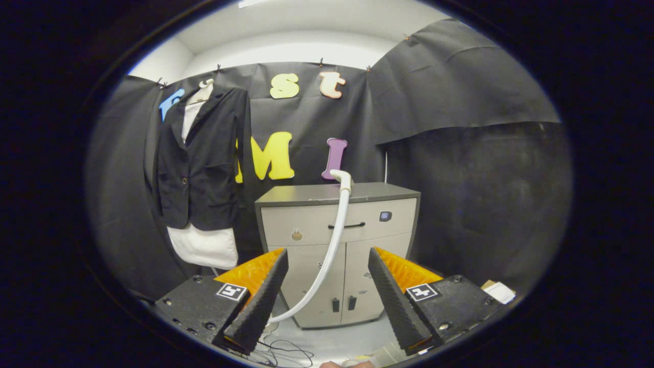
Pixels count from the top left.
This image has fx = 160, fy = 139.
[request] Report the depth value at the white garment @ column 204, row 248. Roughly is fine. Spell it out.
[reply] forty centimetres
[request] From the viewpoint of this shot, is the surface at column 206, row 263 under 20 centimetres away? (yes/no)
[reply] no
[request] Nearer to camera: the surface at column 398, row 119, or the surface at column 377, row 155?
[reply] the surface at column 398, row 119
